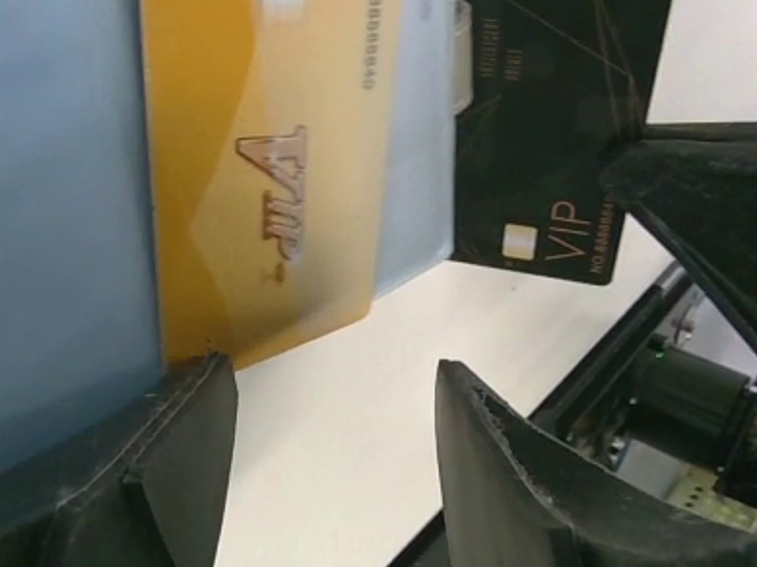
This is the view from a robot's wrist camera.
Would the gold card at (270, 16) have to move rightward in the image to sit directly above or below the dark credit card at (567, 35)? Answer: yes
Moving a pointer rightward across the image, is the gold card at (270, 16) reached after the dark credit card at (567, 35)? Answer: no
